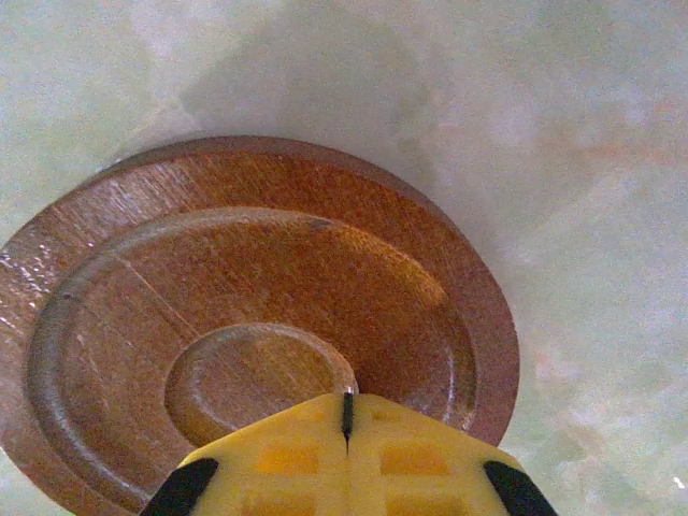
**Question:** How far away does pixel (x=234, y=18) sit from the point where this was shot?
1: 115 mm
2: 205 mm
3: 64 mm
**Answer:** 3

**Question:** What's the z-distance of pixel (x=306, y=389) from the camera?
1: 150 mm
2: 93 mm
**Answer:** 2

**Question:** Based on this photo, what's the distance between pixel (x=142, y=387) and pixel (x=526, y=99)?
1: 754 mm
2: 186 mm
3: 93 mm
4: 375 mm
**Answer:** 3

**Question:** Let me know the depth of pixel (x=526, y=99).
1: 72 mm
2: 40 mm
**Answer:** 1

